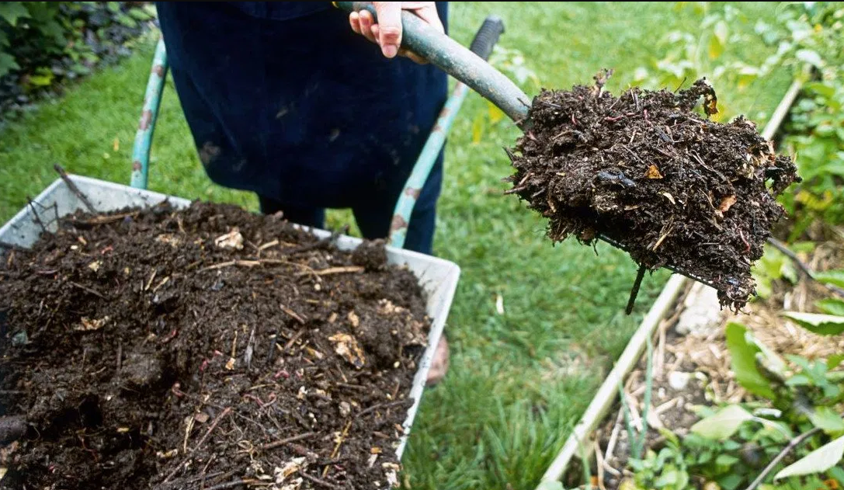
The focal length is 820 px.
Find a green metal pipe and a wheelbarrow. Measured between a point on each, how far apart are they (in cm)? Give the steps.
Green metal pipe: pixel (439, 137), depth ~ 126.3 cm
Wheelbarrow: pixel (415, 175), depth ~ 124.9 cm
Gap in the image plane ~ 7.0 cm
Depth gap = 126.3 - 124.9 = 1.4 cm
Total distance = sqrt(gap in the image plane**2 + depth gap**2) = sqrt(7.0**2 + 1.4**2) = 7.1 cm
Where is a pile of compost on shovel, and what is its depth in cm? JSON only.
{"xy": [653, 180], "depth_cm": 91.8}
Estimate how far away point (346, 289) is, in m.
1.177
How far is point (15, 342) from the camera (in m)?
1.073
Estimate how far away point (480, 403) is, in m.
1.572
